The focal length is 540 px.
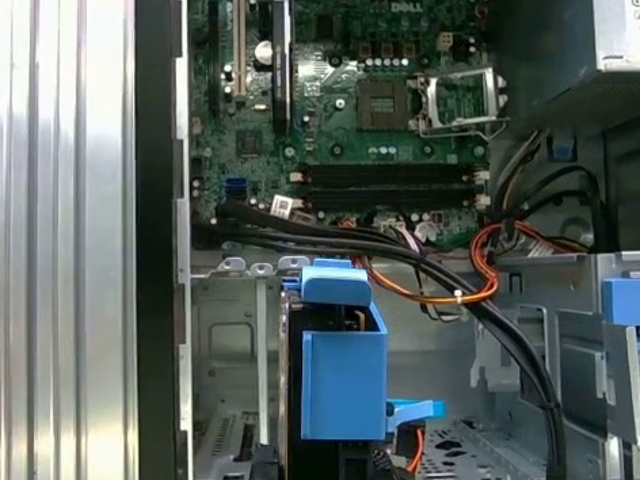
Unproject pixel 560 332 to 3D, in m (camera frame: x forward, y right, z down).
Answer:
(0.343, 0.151, 0.059)

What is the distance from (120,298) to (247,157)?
0.16 m

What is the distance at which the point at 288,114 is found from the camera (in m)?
0.37

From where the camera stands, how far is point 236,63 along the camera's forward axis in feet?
1.41

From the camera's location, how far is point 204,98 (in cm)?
43.3

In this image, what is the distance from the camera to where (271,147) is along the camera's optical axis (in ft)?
1.43

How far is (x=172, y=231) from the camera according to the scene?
10.72 inches

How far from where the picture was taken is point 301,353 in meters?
0.13

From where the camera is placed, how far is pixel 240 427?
0.39 meters

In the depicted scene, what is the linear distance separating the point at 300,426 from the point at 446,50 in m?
0.40

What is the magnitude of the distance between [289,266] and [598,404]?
0.617 ft

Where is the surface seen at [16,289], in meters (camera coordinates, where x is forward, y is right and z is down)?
(0.426, -0.250, 0.041)

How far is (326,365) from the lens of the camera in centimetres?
12.2

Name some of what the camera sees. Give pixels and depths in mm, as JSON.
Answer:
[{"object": "cage", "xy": [231, 370], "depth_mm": 433}, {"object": "disk", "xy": [339, 370], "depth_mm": 122}]

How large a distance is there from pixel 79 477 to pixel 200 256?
0.681 feet

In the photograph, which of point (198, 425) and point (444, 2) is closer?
point (198, 425)

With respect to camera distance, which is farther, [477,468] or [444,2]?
[444,2]

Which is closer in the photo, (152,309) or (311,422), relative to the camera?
(311,422)
